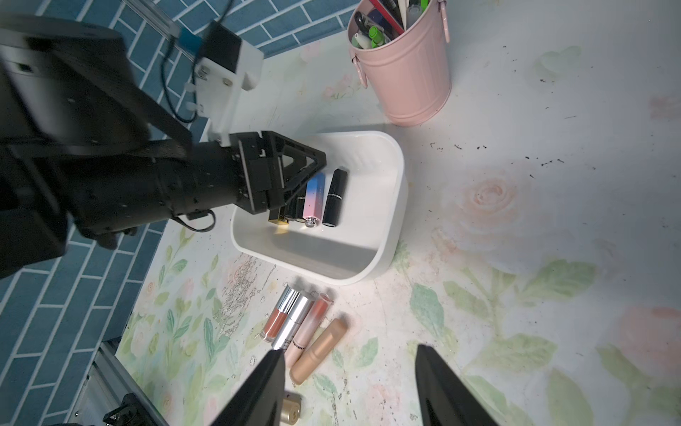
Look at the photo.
> Which horizontal direction, as seen in the wrist camera image, should the pink-and-blue lipstick seen at x=313, y=200 be moved so it's aligned with the gripper?
right
> Which side of the frame should the gold-based tube seen at x=278, y=220 be slid toward to align with the gripper?
right
> Is 50 cm forward too short, in the sense that the gripper's fingertips would stop short of the gold-based tube seen at x=278, y=220?
No.
> Looking at this image, if the gripper moves 10 cm forward, will the fingertips stop short of the pink-and-blue lipstick seen at x=313, y=200?
Yes.
